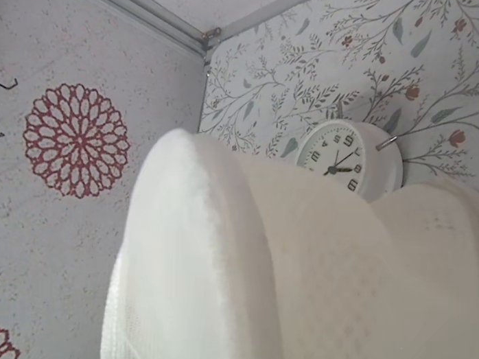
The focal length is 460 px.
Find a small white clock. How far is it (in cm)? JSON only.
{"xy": [340, 154], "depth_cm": 48.6}
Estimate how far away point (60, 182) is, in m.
0.713
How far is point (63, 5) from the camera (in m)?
0.727
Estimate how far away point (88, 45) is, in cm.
75.4
